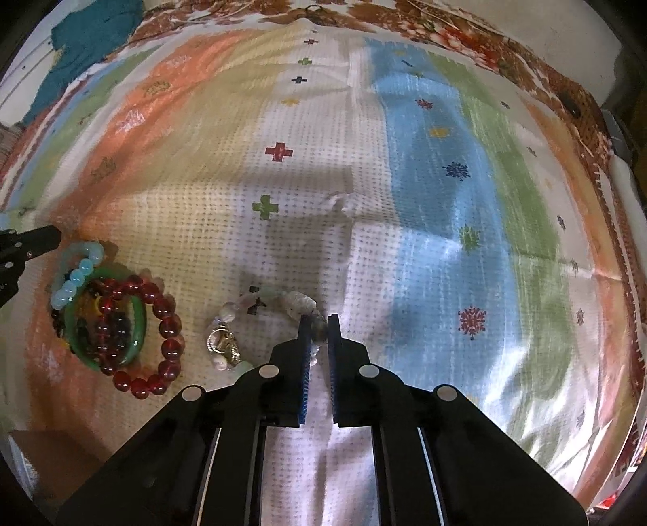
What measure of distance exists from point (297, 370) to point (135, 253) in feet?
0.473

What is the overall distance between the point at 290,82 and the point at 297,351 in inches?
9.86

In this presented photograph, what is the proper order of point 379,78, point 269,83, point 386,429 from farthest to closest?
point 379,78, point 269,83, point 386,429

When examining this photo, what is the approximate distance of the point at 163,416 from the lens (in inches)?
2.10

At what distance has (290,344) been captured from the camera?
9.9cm

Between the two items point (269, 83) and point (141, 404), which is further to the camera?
point (269, 83)

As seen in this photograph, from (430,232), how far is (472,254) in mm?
39

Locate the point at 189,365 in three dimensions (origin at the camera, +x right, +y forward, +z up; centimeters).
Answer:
(-7.9, 12.2, -5.9)

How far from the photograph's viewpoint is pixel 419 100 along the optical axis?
22.1 centimetres

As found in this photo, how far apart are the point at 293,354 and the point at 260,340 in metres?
0.044

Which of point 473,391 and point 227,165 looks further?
point 227,165

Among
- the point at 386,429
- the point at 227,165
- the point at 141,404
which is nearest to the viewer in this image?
the point at 386,429

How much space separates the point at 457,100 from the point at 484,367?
0.306m

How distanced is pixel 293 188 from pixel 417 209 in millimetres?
85

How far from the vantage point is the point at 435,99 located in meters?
0.226

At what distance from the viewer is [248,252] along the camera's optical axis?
0.144 metres

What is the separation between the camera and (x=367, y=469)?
10.8cm

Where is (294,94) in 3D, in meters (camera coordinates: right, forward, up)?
(-0.028, 0.199, 0.165)

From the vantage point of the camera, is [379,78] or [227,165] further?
[379,78]

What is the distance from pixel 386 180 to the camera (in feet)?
0.560

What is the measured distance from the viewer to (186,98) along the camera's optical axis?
0.640 ft

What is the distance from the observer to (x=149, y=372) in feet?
0.389

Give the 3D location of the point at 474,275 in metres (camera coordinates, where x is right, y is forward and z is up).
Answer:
(0.106, 0.151, -0.007)
